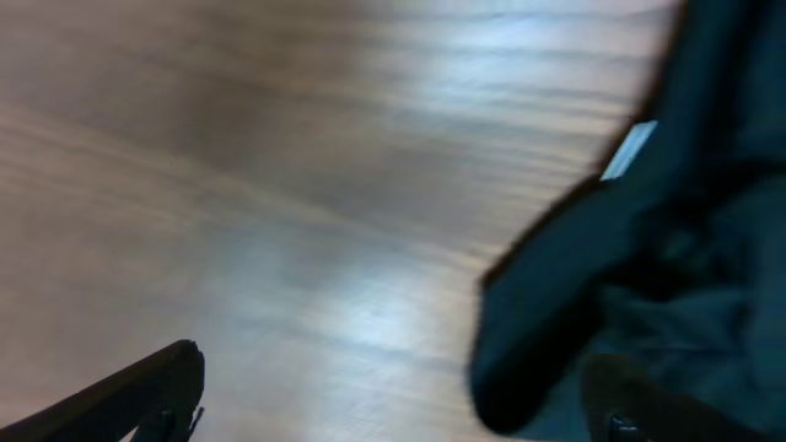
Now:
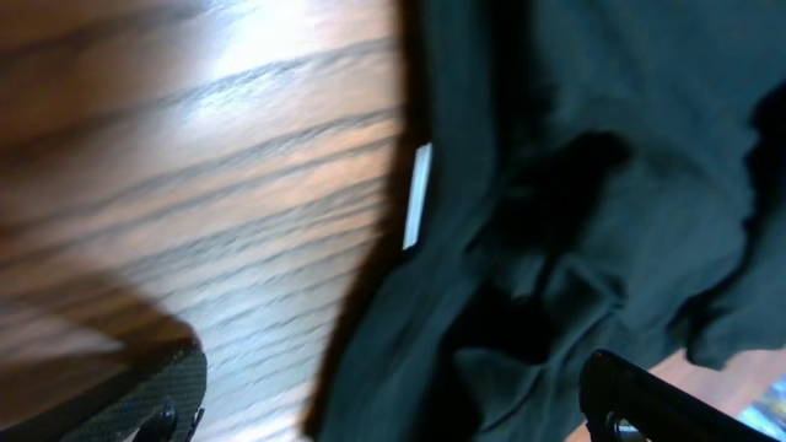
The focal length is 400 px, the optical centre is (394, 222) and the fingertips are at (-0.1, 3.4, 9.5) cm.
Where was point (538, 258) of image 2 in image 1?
[692, 236]
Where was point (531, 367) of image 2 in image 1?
[656, 304]
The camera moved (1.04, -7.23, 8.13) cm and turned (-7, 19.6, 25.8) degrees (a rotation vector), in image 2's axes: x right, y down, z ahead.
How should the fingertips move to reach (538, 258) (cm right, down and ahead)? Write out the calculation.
Match in image 1: (692, 236)
Lens distortion: small
Corrected for the turn = (692, 236) rotated by (7, -19.6, -25.8) degrees = (495, 105)
Shift in y = 105 - 258 = -153 px
Pixels from centre = 105 - 222 = -117 px
Depth = (focal length * move down - pixels from centre * move ahead) / shift = (400 * (-7.23) - (-117) * 8.13) / (-153) = (-2892 - (-951.21)) / (-153) = -1940.79 / (-153) = 12.7 cm
Right of the camera = (x - centre x) * depth / focal length = (538 - 394) * 12.7 / 400 = 4.6 cm
Down from the camera = (y - centre y) * depth / focal length = (258 - 222) * 12.7 / 400 = 1.1 cm
From the fingertips = (right, down, depth) - fingertips = (4.6, 1.1, 12.7) - (-0.1, 3.4, 9.5) = (4.7, -2.3, 3.2) cm
Is that point where the fingertips would close? no
